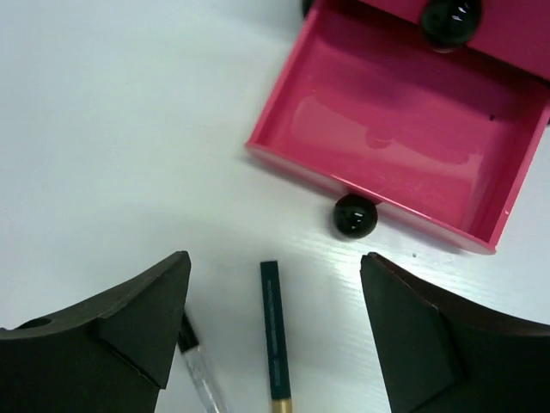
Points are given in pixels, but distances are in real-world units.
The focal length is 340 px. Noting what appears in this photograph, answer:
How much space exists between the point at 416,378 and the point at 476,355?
0.110 ft

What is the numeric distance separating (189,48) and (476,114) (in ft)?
0.770

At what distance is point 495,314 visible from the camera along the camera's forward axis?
8.2 cm

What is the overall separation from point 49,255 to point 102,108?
12.5 cm

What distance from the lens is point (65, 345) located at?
6.3 centimetres

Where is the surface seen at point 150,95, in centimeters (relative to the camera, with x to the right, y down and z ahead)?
(-10.8, -9.5, 27.9)

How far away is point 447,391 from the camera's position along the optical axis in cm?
7.6

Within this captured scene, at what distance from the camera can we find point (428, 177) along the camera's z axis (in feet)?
0.804

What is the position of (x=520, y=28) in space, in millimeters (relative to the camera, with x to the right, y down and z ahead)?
(125, -95, 175)

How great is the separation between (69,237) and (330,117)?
0.222 metres

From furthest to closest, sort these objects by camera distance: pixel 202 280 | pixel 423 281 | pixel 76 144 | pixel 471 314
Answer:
pixel 76 144 > pixel 202 280 > pixel 423 281 > pixel 471 314

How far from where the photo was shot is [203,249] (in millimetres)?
253

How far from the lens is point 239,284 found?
0.247 metres

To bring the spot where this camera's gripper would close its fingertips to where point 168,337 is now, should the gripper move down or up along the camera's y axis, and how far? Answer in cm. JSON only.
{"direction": "down", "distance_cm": 2.4}

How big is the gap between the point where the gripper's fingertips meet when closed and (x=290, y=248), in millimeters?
102

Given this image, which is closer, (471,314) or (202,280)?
(471,314)

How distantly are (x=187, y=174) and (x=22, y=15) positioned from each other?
0.718 ft

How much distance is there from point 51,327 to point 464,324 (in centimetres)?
8.8

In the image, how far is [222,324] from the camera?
0.795 ft

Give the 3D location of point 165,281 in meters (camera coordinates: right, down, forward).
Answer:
(-0.041, 0.025, 0.118)

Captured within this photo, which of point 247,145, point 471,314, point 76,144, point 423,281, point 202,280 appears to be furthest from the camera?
point 76,144

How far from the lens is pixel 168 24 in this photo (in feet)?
0.954

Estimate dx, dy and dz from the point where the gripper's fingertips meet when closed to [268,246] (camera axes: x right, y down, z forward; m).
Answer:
(-0.007, 0.005, 0.102)

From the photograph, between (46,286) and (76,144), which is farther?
(76,144)

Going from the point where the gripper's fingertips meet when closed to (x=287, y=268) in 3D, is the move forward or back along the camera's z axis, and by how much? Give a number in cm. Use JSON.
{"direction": "forward", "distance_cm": 9.8}

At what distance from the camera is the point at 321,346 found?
23.6cm

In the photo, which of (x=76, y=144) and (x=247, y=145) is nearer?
(x=247, y=145)
